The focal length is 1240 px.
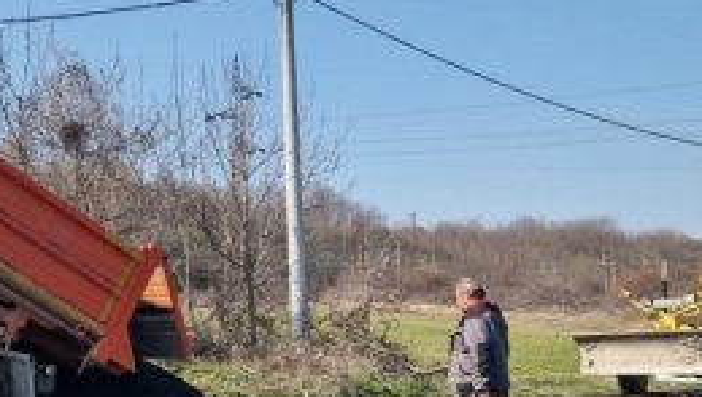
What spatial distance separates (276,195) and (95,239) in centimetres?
1461

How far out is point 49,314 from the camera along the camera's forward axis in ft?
23.6

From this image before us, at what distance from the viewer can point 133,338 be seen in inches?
313

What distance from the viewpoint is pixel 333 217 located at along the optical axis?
26.3 m

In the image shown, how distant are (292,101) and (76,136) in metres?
3.60

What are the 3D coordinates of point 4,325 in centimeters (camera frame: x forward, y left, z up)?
(730, 210, -77)

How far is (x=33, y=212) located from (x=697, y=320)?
15760mm

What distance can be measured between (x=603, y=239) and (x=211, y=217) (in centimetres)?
5165

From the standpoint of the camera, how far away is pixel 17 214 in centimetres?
701

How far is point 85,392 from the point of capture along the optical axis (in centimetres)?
807

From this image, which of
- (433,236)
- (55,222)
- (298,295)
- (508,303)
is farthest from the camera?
(433,236)

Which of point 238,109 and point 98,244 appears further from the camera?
point 238,109

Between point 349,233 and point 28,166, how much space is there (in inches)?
355

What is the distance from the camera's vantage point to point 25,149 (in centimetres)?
1949

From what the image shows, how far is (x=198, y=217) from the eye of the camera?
21.5 metres

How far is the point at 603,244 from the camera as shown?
69555mm

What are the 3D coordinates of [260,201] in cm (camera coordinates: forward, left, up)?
(2182, 160, -5)

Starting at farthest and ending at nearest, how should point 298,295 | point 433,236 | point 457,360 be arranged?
point 433,236 > point 298,295 > point 457,360

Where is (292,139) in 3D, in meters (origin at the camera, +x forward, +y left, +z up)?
(19.89, 0.94, 0.95)

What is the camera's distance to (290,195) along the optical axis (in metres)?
20.0

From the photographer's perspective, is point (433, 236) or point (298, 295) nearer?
point (298, 295)

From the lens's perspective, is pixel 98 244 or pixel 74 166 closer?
pixel 98 244

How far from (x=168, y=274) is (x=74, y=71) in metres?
13.1
